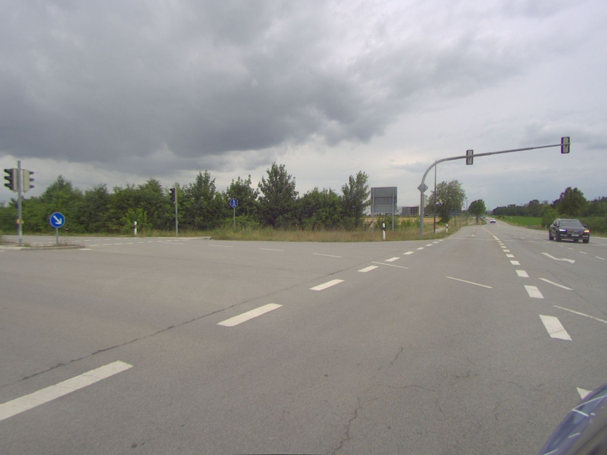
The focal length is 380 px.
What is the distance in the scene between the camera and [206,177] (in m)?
33.2

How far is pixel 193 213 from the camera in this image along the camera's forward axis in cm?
3139

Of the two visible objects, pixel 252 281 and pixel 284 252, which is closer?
pixel 252 281

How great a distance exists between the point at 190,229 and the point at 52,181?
14665 mm

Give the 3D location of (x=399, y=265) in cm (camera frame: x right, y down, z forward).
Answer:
(283, 109, 1138)

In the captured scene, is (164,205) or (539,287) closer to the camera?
(539,287)

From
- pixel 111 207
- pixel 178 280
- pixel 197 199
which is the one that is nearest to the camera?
pixel 178 280

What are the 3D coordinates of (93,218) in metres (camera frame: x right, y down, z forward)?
(-17.23, -0.73, 30.02)

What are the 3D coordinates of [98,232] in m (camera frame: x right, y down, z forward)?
(-15.49, 0.38, 27.54)

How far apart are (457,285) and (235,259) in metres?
6.61

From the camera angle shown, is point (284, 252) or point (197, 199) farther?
point (197, 199)

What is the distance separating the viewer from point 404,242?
71.0 ft

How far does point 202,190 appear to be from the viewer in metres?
32.8

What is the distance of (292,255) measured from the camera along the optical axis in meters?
13.5

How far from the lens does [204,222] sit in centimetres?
3159

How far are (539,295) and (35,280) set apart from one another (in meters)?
10.0

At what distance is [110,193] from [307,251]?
24.2 metres

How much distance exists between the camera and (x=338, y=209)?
36.5 metres

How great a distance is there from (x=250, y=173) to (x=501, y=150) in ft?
67.1

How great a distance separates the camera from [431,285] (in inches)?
323

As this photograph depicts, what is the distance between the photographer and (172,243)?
714 inches

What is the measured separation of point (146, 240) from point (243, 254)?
1009 cm

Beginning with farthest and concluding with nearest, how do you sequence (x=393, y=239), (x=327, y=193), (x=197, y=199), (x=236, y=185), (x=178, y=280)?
(x=327, y=193) → (x=236, y=185) → (x=197, y=199) → (x=393, y=239) → (x=178, y=280)
